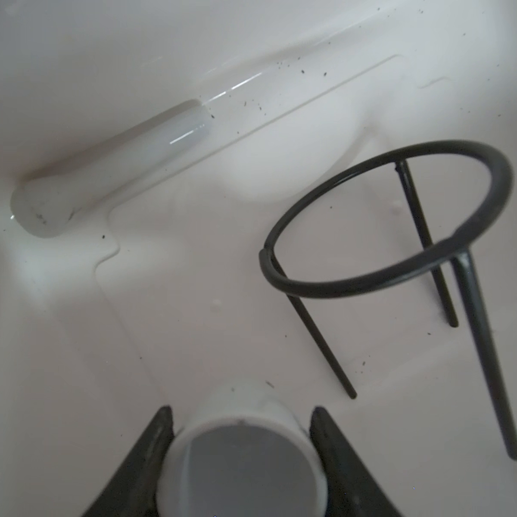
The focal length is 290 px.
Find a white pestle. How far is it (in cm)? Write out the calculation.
Position in the image: (51, 201)
Edge pixels: (15, 220), (205, 134)
Apparent size = sqrt((205 - 15)^2 + (220 - 134)^2) = 209 px
True size ≈ 9.5 cm
Distance = focal length * true size / apparent size = 290 * 9.5 / 209 = 13.2 cm
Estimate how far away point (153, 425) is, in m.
0.085
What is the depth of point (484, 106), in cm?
15.7
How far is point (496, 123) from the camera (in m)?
0.159
